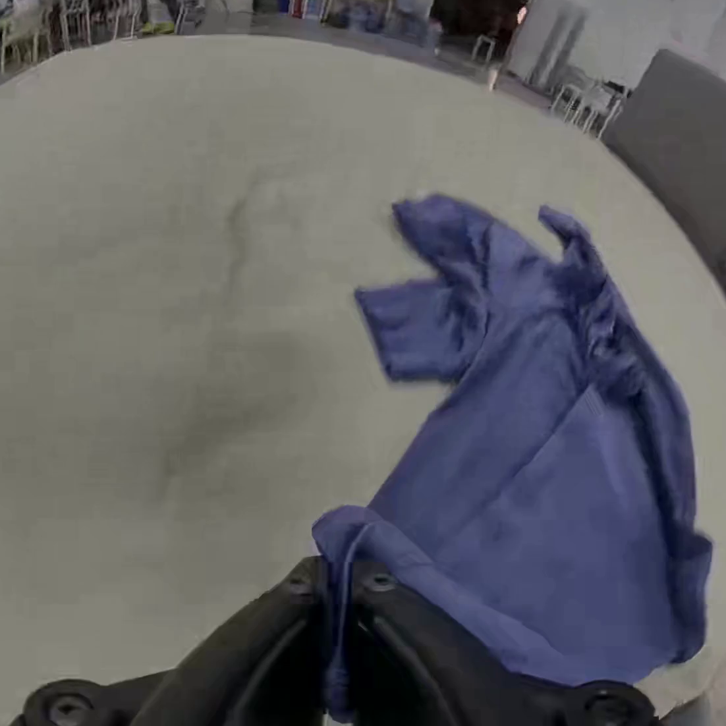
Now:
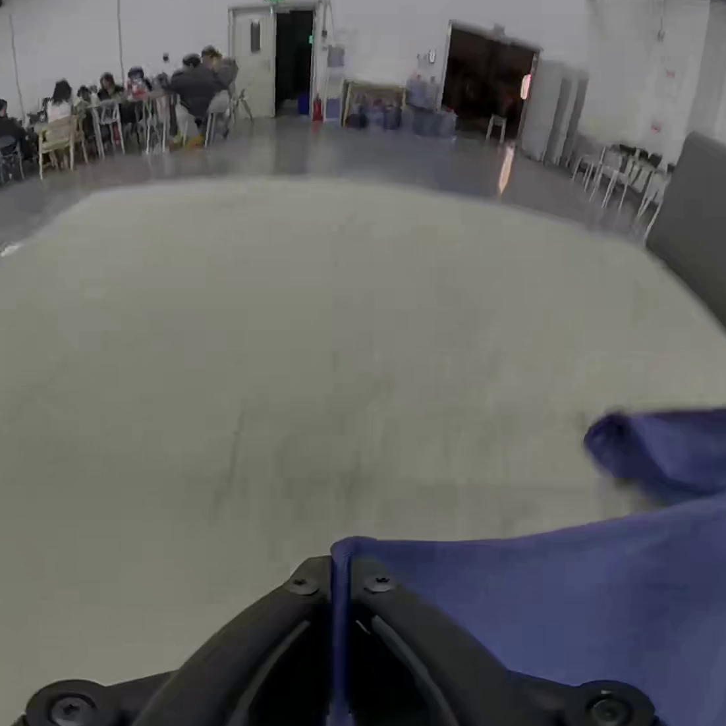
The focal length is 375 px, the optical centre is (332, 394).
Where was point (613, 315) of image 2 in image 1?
[559, 160]
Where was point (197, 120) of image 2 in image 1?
[170, 8]
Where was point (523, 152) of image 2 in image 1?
[508, 72]
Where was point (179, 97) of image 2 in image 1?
out of view
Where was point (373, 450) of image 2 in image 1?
[300, 170]
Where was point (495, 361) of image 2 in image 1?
[429, 145]
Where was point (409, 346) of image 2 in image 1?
[346, 123]
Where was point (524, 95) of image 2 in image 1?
[518, 21]
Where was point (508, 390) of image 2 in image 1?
[439, 162]
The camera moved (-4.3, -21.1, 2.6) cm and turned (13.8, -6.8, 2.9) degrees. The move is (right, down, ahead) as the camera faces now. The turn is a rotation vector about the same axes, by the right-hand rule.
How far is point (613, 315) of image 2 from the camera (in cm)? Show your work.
Same point in image 1: (559, 160)
Lens distortion: too large to triangulate
Depth ≈ 62.7 cm
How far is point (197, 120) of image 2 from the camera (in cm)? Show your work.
Same point in image 1: (170, 8)
Lens distortion: too large to triangulate
Depth ≈ 336.5 cm
